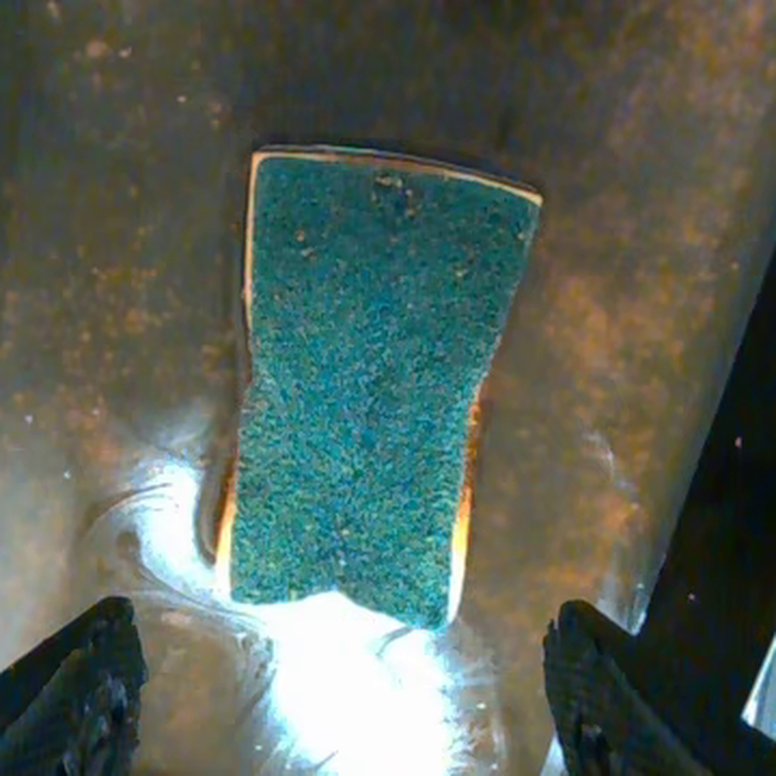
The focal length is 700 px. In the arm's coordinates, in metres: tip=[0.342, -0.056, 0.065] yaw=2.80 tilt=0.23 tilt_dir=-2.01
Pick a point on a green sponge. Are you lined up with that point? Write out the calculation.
Green sponge: pixel (361, 376)
Going straight down, the gripper lands at: (334, 513)
Error right in the picture ≈ 0.004 m
Error up in the picture ≈ 0.027 m
Picture right, in the arm's axes = (cos(yaw), sin(yaw)) = (cos(2.80), sin(2.80)) = (-0.942, 0.335)
Picture up, in the arm's axes = (-sin(yaw), cos(yaw)) = (-0.335, -0.942)
Move = error right × picture right + error up × picture up = 0.004 × (-0.942, 0.335) + 0.027 × (-0.335, -0.942) = (-0.013, -0.024) m
New position = tip + move = (0.342, -0.056) + (-0.013, -0.024) = (0.329, -0.080) m
Distance to move = √((-0.013)² + (-0.024)²) = 0.027 m
Lined up (within 0.02 m)? 0.027 ≥ 0.02, so no
